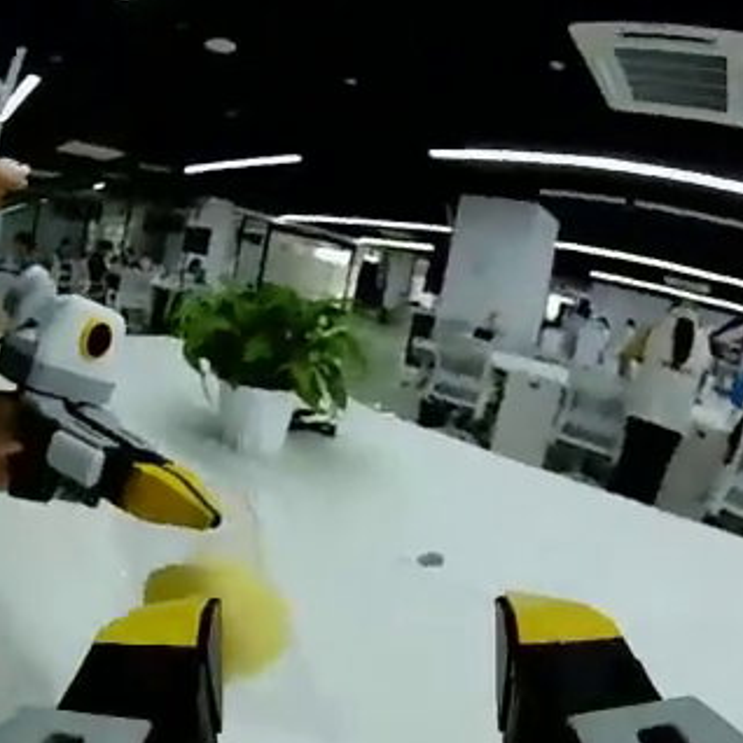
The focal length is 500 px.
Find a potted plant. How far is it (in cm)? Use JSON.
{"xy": [276, 346], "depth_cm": 85.5}
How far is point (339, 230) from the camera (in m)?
5.56
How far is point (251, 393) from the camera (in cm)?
87.6
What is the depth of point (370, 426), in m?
1.25
